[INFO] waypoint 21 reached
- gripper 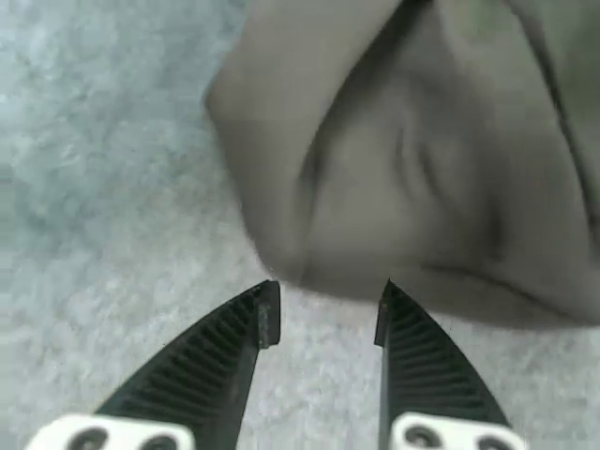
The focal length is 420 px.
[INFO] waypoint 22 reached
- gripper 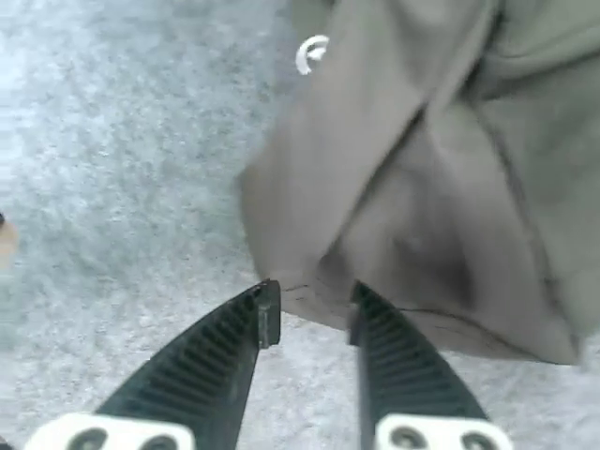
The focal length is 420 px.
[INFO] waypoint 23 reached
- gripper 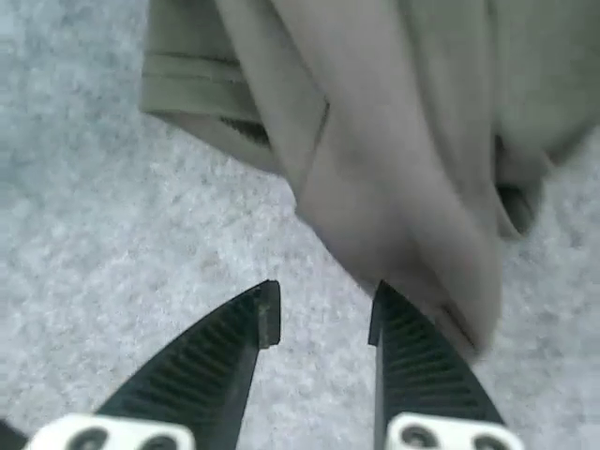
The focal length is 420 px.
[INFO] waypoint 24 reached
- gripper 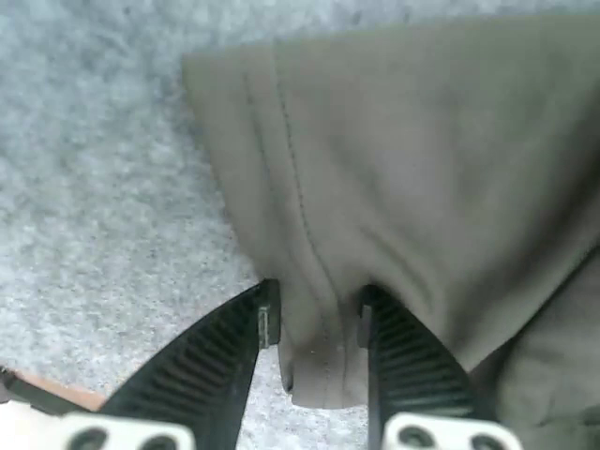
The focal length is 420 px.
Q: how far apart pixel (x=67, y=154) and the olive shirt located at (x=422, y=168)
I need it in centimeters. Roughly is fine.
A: Around 8 cm.
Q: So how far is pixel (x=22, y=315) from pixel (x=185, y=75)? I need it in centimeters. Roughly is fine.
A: Around 10 cm.
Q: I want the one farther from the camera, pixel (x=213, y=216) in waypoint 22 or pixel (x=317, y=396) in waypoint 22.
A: Pixel (x=317, y=396) in waypoint 22.
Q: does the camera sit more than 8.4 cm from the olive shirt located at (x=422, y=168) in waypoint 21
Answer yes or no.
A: Yes.
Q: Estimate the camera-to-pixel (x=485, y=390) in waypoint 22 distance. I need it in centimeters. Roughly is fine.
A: Around 21 cm.
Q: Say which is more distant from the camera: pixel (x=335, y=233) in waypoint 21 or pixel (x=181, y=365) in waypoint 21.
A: Pixel (x=335, y=233) in waypoint 21.
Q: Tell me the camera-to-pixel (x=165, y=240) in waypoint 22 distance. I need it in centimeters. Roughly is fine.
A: Around 18 cm.
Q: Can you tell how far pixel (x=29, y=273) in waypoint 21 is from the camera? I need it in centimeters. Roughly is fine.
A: Around 16 cm.
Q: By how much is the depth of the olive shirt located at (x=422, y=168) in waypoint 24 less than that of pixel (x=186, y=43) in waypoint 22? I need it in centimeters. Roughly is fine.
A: 5 cm.
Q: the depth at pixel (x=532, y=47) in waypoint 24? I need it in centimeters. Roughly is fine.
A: Around 8 cm.
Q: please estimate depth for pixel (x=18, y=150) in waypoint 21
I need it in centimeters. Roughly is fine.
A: Around 14 cm.
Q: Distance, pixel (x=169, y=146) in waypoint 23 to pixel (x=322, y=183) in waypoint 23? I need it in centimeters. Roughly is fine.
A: Around 6 cm.
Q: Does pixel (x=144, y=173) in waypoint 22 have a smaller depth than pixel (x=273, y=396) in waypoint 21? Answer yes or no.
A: Yes.
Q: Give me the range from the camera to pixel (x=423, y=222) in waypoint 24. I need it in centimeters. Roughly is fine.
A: Around 10 cm.
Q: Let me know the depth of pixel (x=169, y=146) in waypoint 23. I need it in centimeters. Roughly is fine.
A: Around 16 cm.
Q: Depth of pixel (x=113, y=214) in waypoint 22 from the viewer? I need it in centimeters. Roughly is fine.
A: Around 17 cm.
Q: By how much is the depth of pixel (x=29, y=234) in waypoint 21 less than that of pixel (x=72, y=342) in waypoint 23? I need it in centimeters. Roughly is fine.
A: 4 cm.
